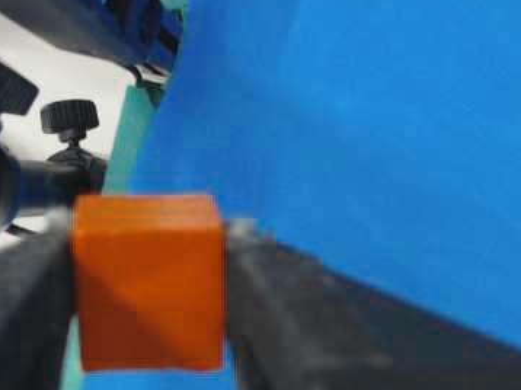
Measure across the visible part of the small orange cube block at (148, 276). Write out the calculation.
Physical size ≈ 2.9 cm
Opposite edges: (148, 195), (148, 370)
Size in pixels = 370 − 195 = 175 px
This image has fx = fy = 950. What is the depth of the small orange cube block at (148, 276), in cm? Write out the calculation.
Depth = focal length × physical size / size in pixels = 950 × 2.9 / 175 = 15.7 cm
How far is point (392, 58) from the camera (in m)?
0.41
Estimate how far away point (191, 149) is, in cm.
41.3
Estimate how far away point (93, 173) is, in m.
0.42
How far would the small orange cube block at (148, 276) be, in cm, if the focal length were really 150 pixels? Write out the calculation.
Depth = focal length × physical size / size in pixels = 150 × 2.9 / 175 = 2.5 cm
